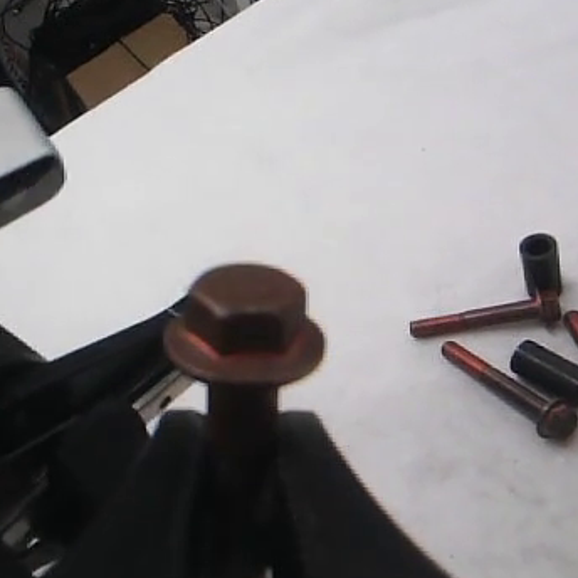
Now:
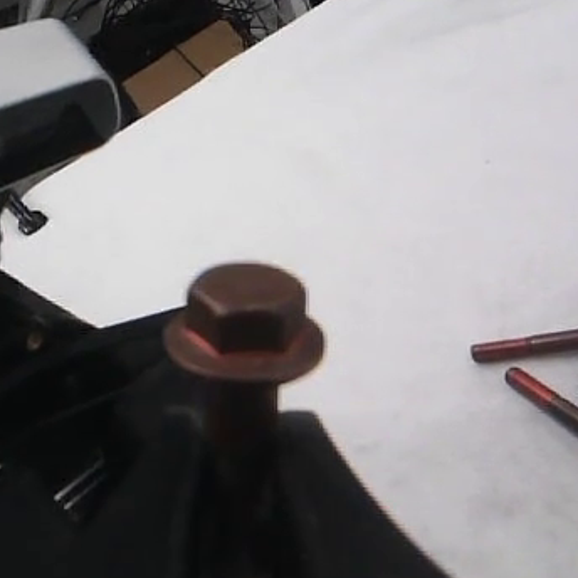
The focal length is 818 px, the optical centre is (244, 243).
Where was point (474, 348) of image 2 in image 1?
[412, 325]
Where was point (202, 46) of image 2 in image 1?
[146, 39]
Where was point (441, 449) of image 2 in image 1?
[382, 420]
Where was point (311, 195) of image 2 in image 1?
[257, 184]
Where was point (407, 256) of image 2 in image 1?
[349, 240]
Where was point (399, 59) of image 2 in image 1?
[339, 51]
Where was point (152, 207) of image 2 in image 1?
[101, 198]
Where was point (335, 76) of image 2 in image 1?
[278, 68]
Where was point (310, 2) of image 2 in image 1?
out of view
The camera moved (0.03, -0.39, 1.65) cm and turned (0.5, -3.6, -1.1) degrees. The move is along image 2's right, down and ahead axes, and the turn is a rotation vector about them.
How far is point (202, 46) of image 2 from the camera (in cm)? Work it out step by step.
In image 1: (146, 39)
Lens distortion: small
Corrected for the turn = (146, 39) rotated by (-0.5, 3.6, 1.1) degrees = (202, 46)
Shift in x = 202 − 202 = 0 px, too small to triangulate
Estimated depth ≈ 195.1 cm
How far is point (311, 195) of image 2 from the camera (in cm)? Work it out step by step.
In image 1: (257, 184)
Lens distortion: small
Corrected for the turn = (257, 184) rotated by (-0.5, 3.6, 1.1) degrees = (310, 192)
Shift in y = 192 − 195 = -3 px, too small to triangulate
Estimated depth ≈ 54.6 cm
